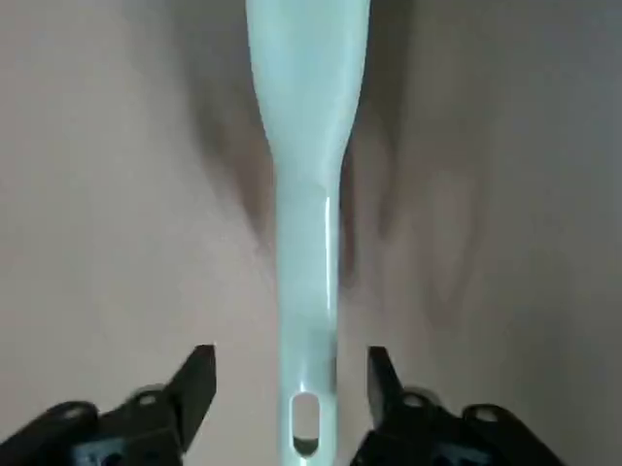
Prompt: The brush at 306,193 is how far from the camera? Answer in cm. Return JSON.
Response: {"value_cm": 13.8}

Prompt: Camera distance of point 578,180? Answer in cm. Return JSON.
Response: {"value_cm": 17.9}

Prompt: When you look at this picture and think about how far things are from the camera, which would you say is nearer, point 495,156 or point 68,242? Return JSON.
Response: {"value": "point 495,156"}

Prompt: Give me the depth of point 247,45. Answer in cm. Return JSON.
Response: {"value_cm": 15.8}

Prompt: How far do you reckon point 27,430 is from the brush at 306,193? Answer in cm. Return JSON.
Response: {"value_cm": 10.4}

Prompt: When you look at this picture and think about how far things are from the camera, which would you say is nearer, point 454,131 or point 27,430? Return JSON.
Response: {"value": "point 27,430"}

Prompt: what is distance of point 573,341 to the camera
Answer in cm. Return JSON.
Response: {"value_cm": 22.2}

